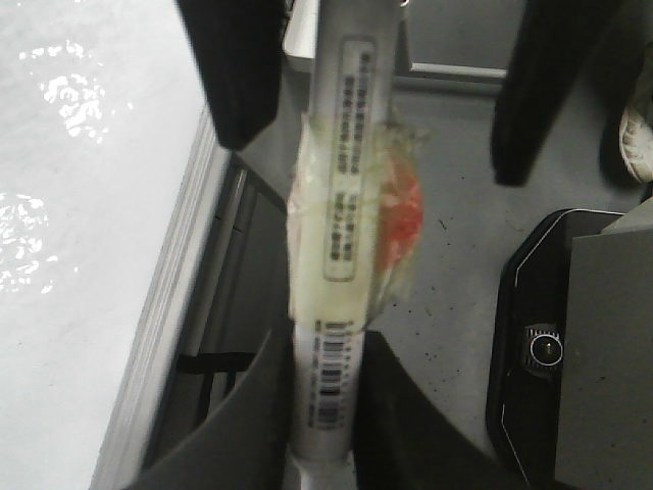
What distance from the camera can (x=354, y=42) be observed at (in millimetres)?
84

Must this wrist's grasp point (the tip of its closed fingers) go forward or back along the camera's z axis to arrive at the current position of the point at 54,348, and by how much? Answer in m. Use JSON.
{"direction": "forward", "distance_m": 0.105}

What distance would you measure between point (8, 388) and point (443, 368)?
0.86 meters

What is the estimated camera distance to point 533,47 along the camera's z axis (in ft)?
0.22

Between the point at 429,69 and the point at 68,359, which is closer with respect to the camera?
the point at 68,359

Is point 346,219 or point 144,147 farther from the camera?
point 144,147

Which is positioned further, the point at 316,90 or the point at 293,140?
the point at 293,140

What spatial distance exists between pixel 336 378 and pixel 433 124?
1072 millimetres

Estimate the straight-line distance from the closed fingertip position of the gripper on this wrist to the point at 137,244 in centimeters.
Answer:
15.8

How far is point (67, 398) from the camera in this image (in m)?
0.22

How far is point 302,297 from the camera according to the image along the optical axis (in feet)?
0.32

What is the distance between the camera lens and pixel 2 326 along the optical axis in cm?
21.0

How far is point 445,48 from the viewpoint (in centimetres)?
111.8

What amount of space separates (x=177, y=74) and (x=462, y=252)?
33.68 inches

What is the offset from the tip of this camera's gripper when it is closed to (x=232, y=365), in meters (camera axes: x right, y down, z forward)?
(-0.078, 0.084, 0.302)

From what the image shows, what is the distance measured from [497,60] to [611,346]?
0.67 metres

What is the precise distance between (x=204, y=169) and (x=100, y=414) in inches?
4.92

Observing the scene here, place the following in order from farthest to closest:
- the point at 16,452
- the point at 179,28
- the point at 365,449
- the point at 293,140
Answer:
the point at 293,140 → the point at 179,28 → the point at 16,452 → the point at 365,449

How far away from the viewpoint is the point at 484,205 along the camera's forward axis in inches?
41.00

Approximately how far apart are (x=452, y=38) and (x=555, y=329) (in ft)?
2.19

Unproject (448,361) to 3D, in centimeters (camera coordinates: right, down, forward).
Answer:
(23.3, 26.4, 97.2)

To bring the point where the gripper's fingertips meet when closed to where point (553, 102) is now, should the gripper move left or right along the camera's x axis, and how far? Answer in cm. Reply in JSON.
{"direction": "right", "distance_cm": 3.2}

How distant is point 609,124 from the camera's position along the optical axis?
1020mm

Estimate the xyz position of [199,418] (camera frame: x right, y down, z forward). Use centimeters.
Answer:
(-9.4, 14.2, 37.3)

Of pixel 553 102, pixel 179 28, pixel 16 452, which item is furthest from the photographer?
pixel 179 28

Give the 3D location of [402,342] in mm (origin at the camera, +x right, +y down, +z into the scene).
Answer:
(149, 234, 1000)

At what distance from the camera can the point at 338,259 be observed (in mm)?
93
